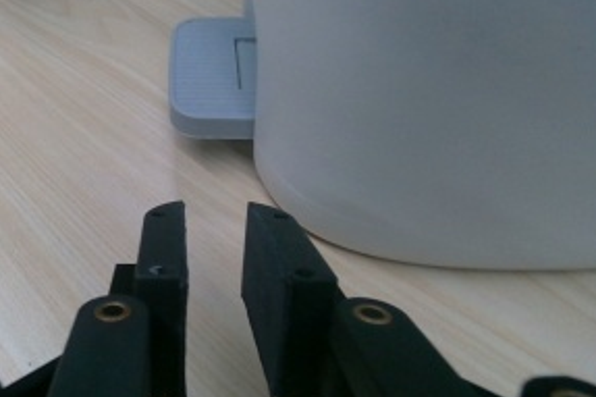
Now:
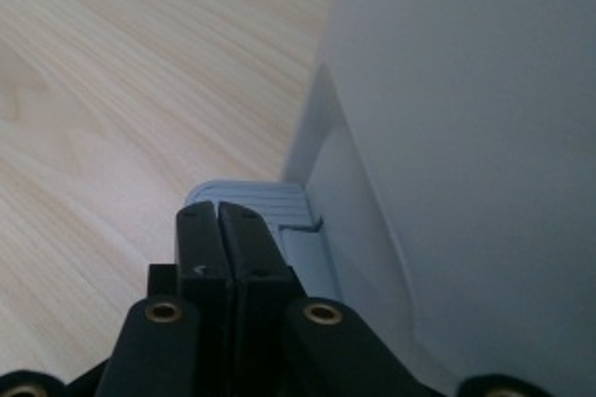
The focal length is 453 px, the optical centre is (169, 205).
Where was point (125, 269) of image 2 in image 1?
[141, 91]
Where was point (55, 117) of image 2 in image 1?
[94, 11]
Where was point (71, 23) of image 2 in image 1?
out of view
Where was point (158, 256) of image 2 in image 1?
[164, 84]
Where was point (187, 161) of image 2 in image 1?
hidden
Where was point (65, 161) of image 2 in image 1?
[101, 36]
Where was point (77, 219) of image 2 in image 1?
[110, 67]
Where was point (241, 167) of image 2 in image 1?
hidden
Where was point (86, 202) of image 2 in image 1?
[115, 58]
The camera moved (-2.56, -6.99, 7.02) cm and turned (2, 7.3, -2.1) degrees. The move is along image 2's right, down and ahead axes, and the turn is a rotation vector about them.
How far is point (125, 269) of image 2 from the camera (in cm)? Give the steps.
Same point in image 1: (141, 91)
Lens distortion: small
Corrected for the turn = (141, 91) rotated by (-2, -7.3, 2.1) degrees = (87, 104)
Shift in y = 104 - 269 = -165 px
Pixels from centre = 104 - 205 = -101 px
Depth = (focal length * move down - pixels from centre * move ahead) / shift = (453 * (-6.99) - (-101) * 7.02) / (-165) = (-3166.47 - (-709.02)) / (-165) = -2457.45 / (-165) = 14.9 cm
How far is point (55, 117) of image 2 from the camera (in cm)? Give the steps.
Same point in image 1: (94, 11)
Lens distortion: small
Corrected for the turn = (94, 11) rotated by (-2, -7.3, 2.1) degrees = (42, 21)
Shift in y = 21 - 117 = -96 px
Pixels from centre = 21 - 205 = -184 px
Depth = (focal length * move down - pixels from centre * move ahead) / shift = (453 * (-6.99) - (-184) * 7.02) / (-96) = (-3166.47 - (-1291.68)) / (-96) = -1874.79 / (-96) = 19.5 cm
